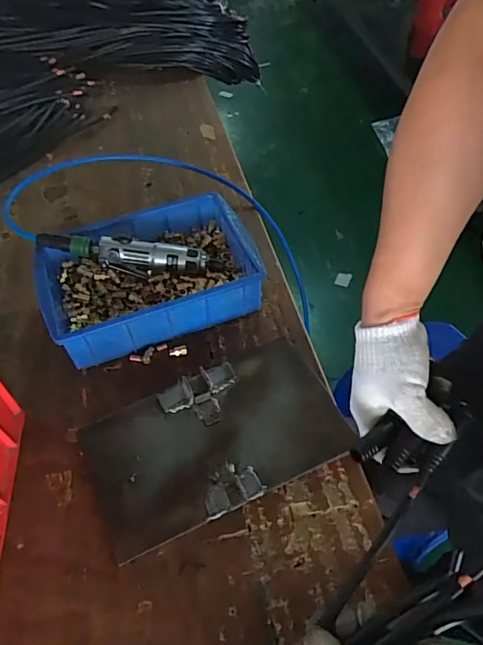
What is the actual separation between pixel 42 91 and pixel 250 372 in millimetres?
831

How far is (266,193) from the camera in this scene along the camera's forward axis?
2056 mm

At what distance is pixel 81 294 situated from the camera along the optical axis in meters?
0.70

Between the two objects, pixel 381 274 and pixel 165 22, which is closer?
pixel 381 274

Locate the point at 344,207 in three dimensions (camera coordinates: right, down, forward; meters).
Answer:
(0.428, -0.475, 1.988)

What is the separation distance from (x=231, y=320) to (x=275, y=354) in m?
0.09

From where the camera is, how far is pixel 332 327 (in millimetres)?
1688

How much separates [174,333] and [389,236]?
344 millimetres

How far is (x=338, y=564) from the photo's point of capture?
50.0 cm

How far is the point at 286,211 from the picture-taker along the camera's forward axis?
6.608 ft

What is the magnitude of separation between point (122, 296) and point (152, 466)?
10.38 inches

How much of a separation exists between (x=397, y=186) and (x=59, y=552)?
1.641ft

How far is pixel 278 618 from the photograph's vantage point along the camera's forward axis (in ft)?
1.54

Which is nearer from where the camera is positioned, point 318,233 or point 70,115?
point 70,115

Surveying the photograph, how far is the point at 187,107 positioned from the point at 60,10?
0.43 meters

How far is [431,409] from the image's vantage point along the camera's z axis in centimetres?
41.7

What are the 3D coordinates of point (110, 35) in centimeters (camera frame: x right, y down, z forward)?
(-31.6, -68.9, 115.5)

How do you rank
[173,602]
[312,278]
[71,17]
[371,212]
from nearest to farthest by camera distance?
[173,602] → [71,17] → [312,278] → [371,212]

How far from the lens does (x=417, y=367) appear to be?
0.43m

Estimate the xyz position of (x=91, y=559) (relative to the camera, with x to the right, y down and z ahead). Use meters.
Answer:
(-0.158, 0.250, 0.508)

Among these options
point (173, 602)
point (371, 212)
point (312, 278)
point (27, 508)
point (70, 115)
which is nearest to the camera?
point (173, 602)

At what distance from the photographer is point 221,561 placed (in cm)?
50.2

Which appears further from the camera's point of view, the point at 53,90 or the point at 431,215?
the point at 53,90
